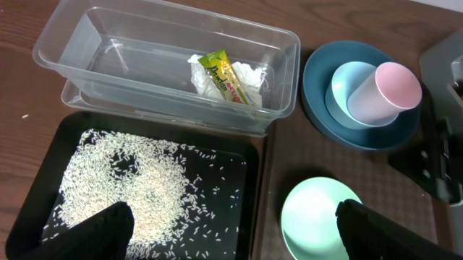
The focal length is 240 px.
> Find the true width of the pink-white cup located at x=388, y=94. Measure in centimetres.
approx. 6.7 centimetres
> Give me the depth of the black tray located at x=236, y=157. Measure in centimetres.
approx. 36.0 centimetres
